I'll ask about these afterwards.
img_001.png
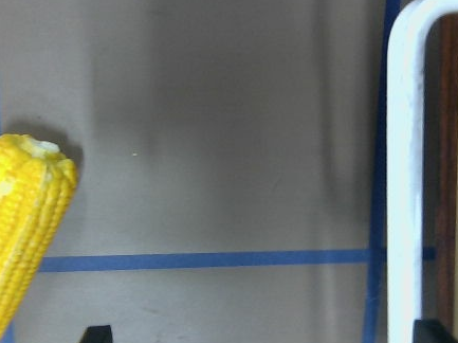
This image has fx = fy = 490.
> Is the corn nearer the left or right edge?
left
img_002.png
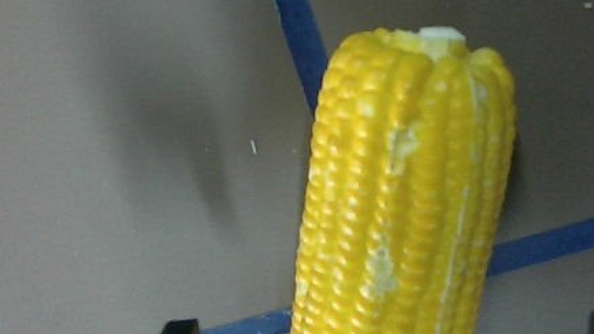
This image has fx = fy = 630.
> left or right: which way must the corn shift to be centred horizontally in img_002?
left
